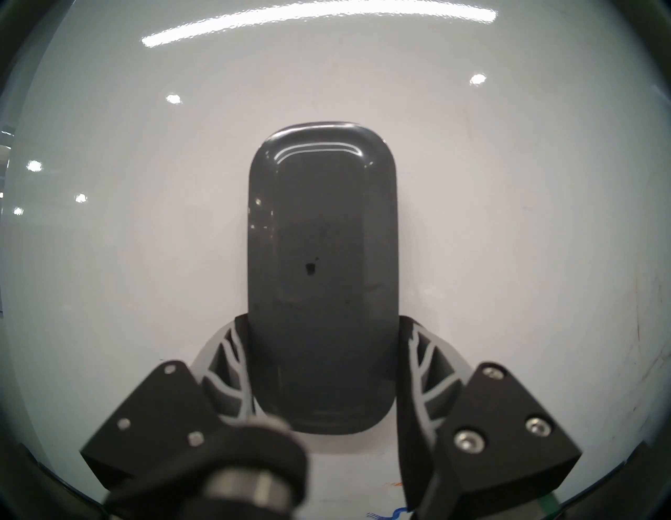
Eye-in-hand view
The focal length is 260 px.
Prompt: How far away does the spot at pixel 458,335 sit from the point where this was shot? In millimeters, please.
Response: around 113 mm

Prompt: Distance of the dark grey eraser near 322,276 from the lens? In millimeters, please.
Response: around 95 mm

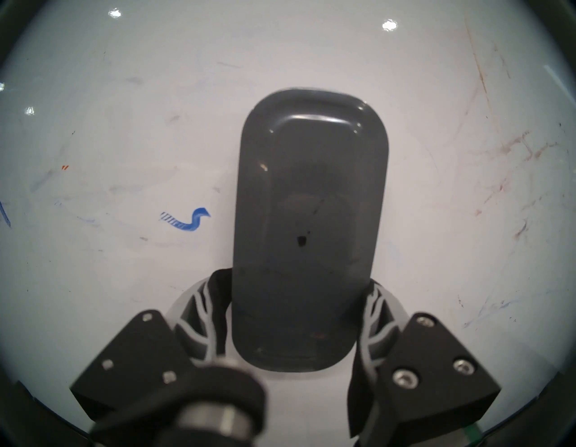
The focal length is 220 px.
Prompt: How far away does the eraser near 308,224 sit from the point where this was shot? In millimeters, please.
Response: around 92 mm

Prompt: Distance of the small blue squiggle near 187,222 from the lens? In millimeters, please.
Response: around 102 mm

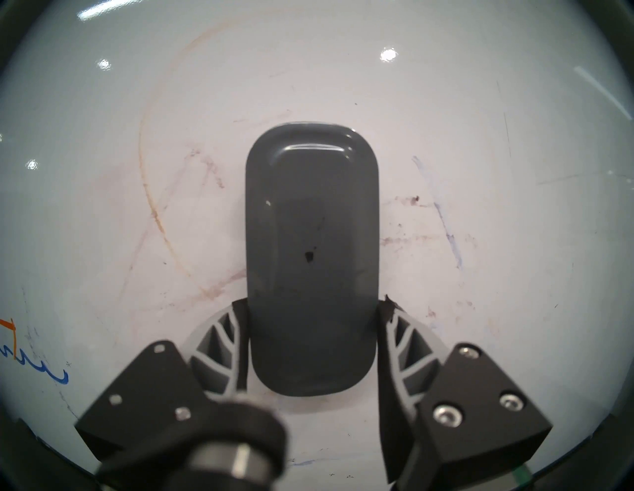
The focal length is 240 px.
Prompt: How far away does the bluish stroke near 442,220 sit from the point where this was shot? In millimeters, please.
Response: around 134 mm

Prompt: Distance of the spot at pixel 226,70 from the lens? In millimeters, please.
Response: around 113 mm

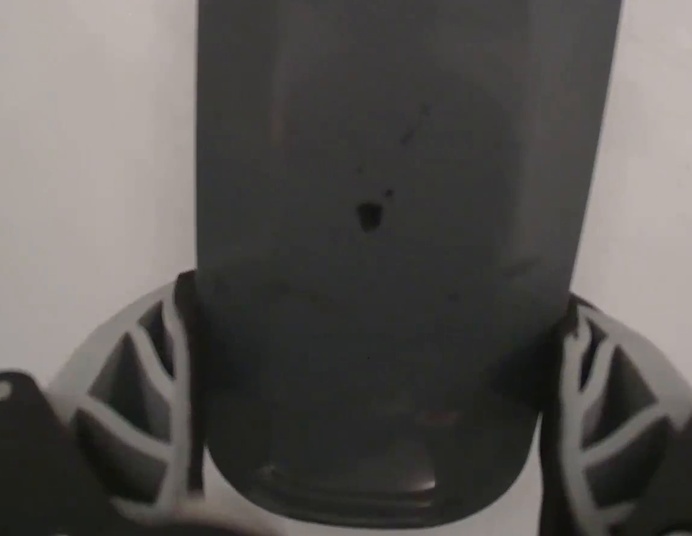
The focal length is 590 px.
Prompt: How far away does the dark grey eraser near 410,126 sit from the point where this was shot? In millimeters, please.
Response: around 84 mm

Prompt: Distance of the spot at pixel 323,43 from the lens? In millimeters, please.
Response: around 79 mm

